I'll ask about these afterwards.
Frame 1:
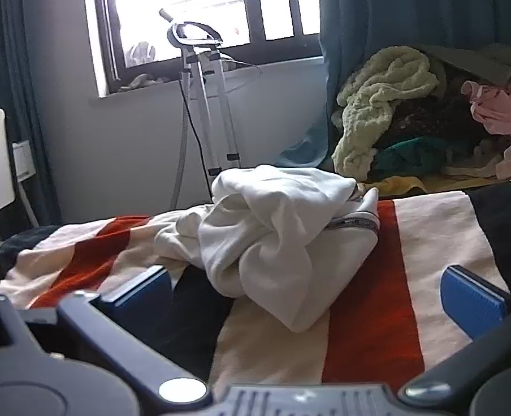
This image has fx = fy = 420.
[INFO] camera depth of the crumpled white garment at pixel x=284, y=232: 48.8 cm
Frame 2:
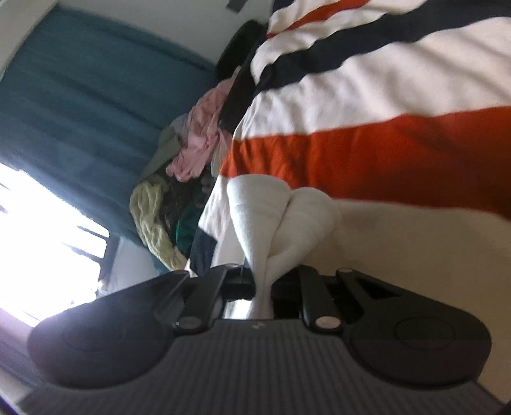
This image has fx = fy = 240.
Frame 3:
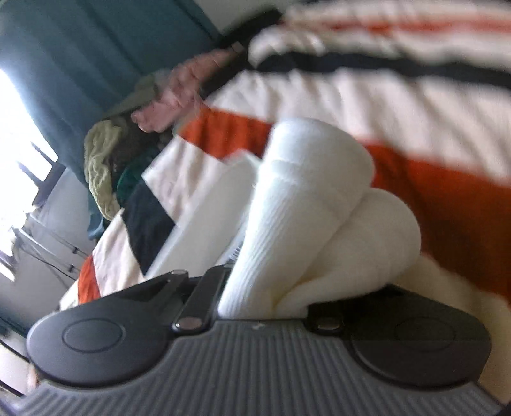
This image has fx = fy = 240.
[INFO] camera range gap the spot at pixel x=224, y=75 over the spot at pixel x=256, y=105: 52.0 cm
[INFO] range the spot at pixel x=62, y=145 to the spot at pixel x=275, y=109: 141.0 cm
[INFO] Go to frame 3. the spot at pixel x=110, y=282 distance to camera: 33.3 cm
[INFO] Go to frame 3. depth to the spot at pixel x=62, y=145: 103.0 cm
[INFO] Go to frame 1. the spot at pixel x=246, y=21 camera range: 179.2 cm
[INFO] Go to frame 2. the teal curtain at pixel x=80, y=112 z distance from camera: 119.2 cm
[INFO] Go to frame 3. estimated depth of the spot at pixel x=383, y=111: 21.2 cm
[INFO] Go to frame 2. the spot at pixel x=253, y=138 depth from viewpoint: 41.9 cm
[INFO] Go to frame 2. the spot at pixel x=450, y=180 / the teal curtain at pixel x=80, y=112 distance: 182.4 cm
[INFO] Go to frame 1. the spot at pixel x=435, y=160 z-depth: 120.9 cm
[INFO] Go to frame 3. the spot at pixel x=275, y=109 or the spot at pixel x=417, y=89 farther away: the spot at pixel x=275, y=109
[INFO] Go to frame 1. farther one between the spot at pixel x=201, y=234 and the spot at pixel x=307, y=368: the spot at pixel x=201, y=234
